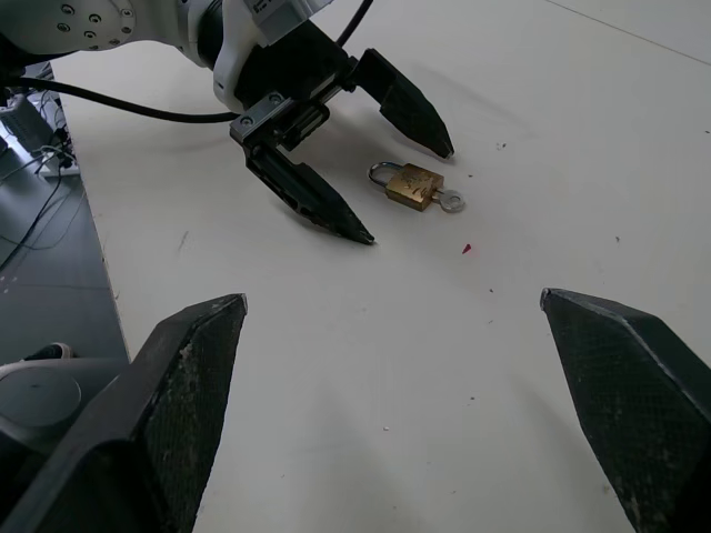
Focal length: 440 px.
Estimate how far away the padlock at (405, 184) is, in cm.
25.8
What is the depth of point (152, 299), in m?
0.219
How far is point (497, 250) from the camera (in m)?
0.212
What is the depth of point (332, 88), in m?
0.233
